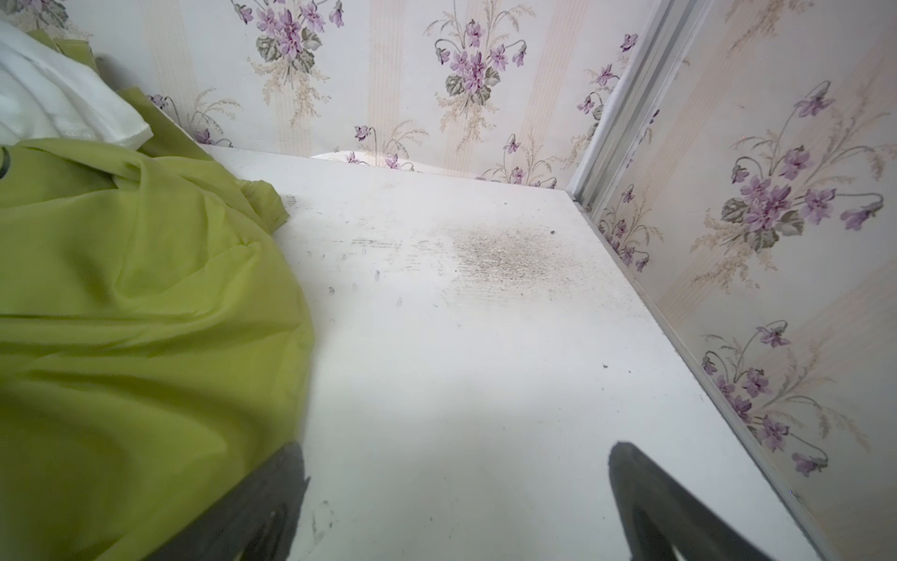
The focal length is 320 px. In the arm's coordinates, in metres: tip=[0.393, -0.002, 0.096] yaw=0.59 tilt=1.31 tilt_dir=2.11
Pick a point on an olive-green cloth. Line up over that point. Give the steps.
Olive-green cloth: at (157, 337)
Spot straight below the gripper: (418, 534)
Error right in the picture: about -0.126 m
Error up in the picture: about 0.051 m
Picture right, in the arm's axes = (cos(yaw), sin(yaw)) = (cos(0.59), sin(0.59)) = (0.831, 0.556)
Picture up, in the arm's axes = (-sin(yaw), cos(yaw)) = (-0.556, 0.831)
Move = error right * picture right + error up * picture up = -0.126 * (0.831, 0.556) + 0.051 * (-0.556, 0.831) = (-0.133, -0.028) m
Goal = tip + move = (0.393, -0.002) + (-0.133, -0.028) = (0.260, -0.030) m
Distance to move = sqrt((-0.133)^2 + (-0.028)^2) = 0.136 m
Lined up before moving (within 0.02 m)? 0.136 >= 0.02, so no
